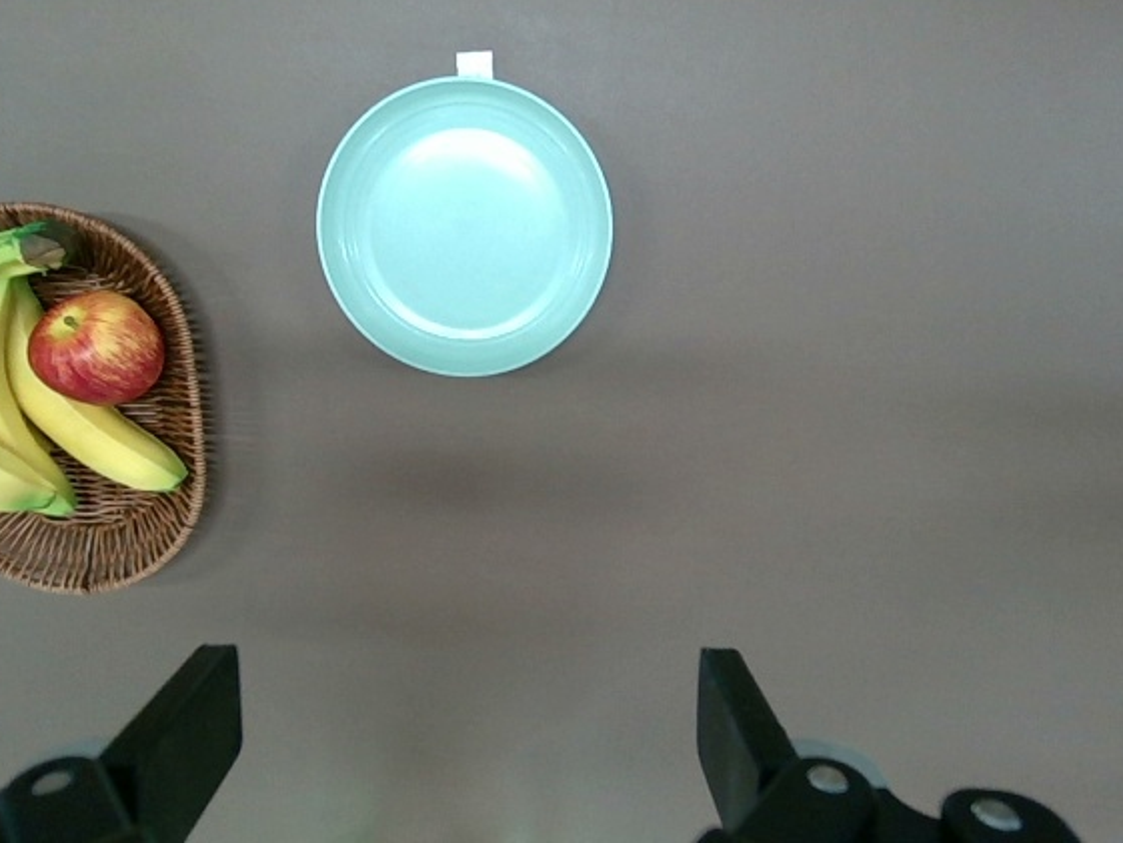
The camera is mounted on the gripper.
The plate @ (463,221) is approximately 20 centimetres in width.
